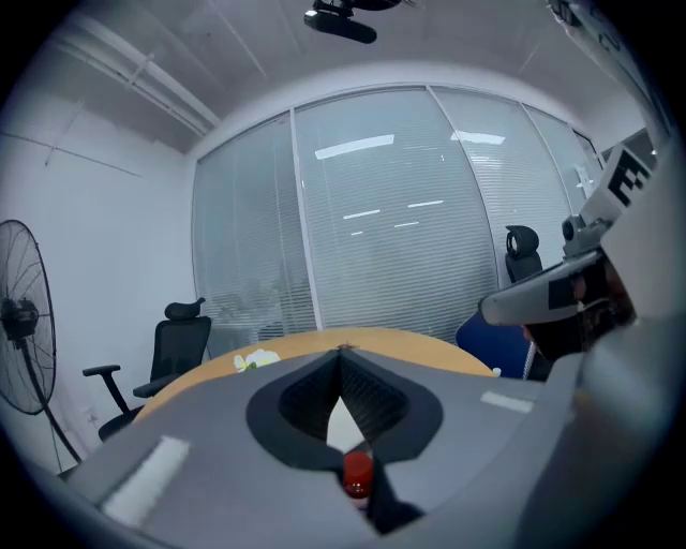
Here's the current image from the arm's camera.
* **pixel (448,191) camera range:** 808 mm
* **sensor-to-pixel (485,208) distance:** 762 mm
* **dist pixel (326,217) to pixel (485,208):** 987 mm
